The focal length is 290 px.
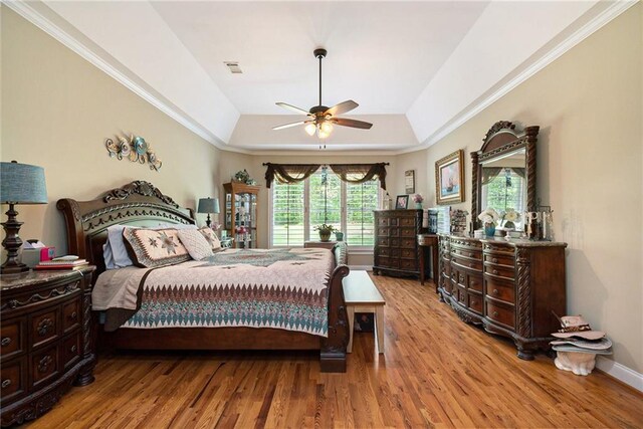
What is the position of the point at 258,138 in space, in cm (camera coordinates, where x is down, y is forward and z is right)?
(-153, 587, -126)

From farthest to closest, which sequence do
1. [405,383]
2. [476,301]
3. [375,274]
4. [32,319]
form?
[375,274] > [476,301] > [405,383] > [32,319]

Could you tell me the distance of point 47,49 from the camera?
232cm

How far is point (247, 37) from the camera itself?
10.5 ft

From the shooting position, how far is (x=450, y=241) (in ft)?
12.5

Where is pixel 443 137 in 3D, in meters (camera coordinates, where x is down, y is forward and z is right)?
(-1.41, 5.36, 2.23)

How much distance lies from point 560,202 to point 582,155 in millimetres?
454

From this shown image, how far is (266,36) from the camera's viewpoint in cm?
318

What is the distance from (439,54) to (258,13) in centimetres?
217

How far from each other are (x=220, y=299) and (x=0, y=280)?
1278 mm

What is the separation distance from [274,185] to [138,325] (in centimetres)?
461

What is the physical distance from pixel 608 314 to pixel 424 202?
3963 mm

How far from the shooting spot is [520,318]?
8.45 ft

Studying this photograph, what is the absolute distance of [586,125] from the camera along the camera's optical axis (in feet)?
8.02

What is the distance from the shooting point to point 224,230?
225 inches

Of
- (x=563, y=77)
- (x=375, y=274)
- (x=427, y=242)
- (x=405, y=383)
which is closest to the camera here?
(x=405, y=383)

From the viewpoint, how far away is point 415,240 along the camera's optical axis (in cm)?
564

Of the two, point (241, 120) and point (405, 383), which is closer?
point (405, 383)

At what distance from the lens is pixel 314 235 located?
6.66 m

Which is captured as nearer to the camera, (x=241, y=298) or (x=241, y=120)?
(x=241, y=298)

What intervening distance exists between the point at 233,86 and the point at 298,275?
3.36 meters

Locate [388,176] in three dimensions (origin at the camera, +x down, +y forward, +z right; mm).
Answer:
(-864, 6641, 1513)

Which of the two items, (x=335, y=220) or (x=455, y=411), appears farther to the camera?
(x=335, y=220)
